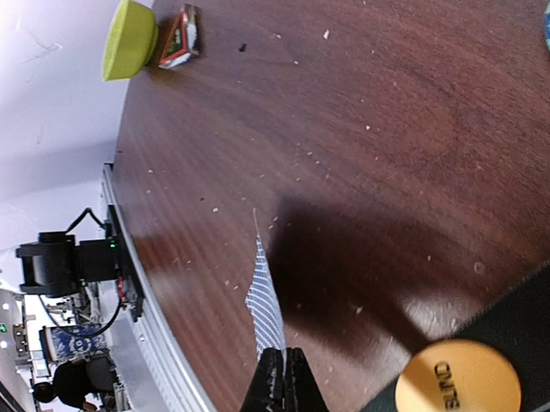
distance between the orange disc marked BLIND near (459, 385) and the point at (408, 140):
8.9 centimeters
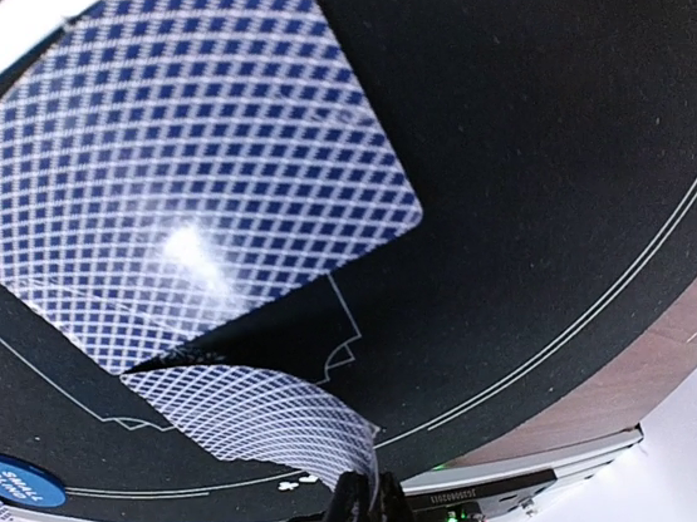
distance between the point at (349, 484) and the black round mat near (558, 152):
8.4 centimeters
